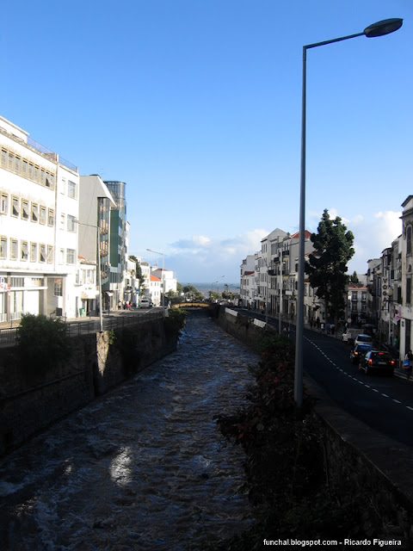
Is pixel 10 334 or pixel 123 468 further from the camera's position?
pixel 10 334

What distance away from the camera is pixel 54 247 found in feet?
145

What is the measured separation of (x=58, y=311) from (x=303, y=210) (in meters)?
36.4

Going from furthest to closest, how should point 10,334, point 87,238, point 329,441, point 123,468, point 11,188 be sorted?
point 87,238
point 11,188
point 10,334
point 123,468
point 329,441

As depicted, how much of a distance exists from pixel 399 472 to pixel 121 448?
1536cm

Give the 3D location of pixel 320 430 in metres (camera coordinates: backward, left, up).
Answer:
(-9.80, -2.22, -3.02)

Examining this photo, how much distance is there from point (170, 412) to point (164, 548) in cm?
1412

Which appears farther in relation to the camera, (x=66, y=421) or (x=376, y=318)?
(x=376, y=318)

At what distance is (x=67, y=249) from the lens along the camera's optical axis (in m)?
47.6

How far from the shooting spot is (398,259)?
156 ft

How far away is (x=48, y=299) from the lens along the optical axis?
45281mm

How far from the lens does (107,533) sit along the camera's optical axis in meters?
12.6

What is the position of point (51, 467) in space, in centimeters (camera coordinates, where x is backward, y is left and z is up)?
(-1719, 529, -652)

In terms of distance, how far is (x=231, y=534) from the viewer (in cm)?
1213

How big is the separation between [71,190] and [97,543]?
40539 millimetres

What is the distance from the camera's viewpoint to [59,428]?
21.8m

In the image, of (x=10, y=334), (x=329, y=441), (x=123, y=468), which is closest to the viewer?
(x=329, y=441)

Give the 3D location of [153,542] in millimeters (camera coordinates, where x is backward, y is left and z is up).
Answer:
(-12148, 1274, -6433)

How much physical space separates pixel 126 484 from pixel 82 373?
11.8 meters

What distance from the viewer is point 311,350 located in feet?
149

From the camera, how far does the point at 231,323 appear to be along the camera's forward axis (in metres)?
79.2

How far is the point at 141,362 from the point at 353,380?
18088 mm

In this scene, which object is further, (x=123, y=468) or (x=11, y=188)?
(x=11, y=188)
